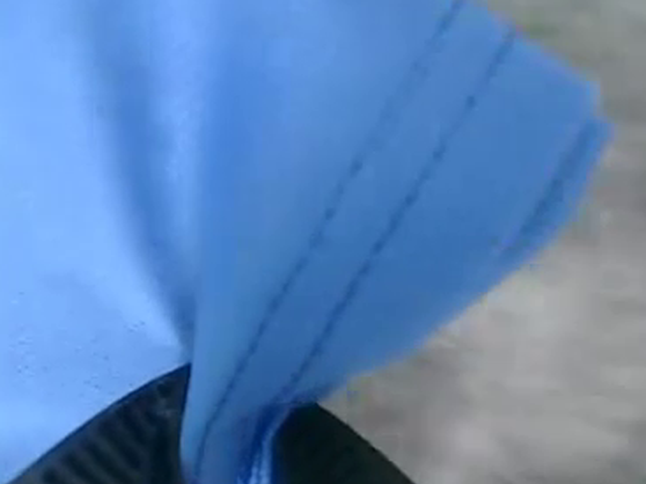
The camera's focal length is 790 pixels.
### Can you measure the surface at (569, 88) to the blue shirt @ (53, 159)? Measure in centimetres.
7.6 centimetres

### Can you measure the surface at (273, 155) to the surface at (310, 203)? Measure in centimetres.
0.9 centimetres

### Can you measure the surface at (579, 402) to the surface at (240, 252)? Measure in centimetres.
7.3 centimetres

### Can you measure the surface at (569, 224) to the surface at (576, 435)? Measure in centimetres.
4.9 centimetres

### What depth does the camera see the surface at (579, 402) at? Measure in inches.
5.9 inches

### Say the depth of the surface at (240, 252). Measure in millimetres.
121 millimetres

